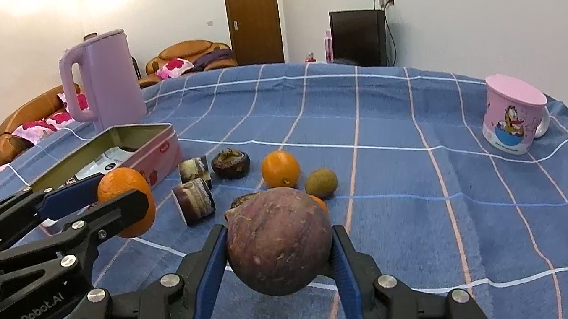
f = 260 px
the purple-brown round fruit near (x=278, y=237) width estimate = 4.3 centimeters
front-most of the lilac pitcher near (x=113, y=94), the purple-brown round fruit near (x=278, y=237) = the purple-brown round fruit
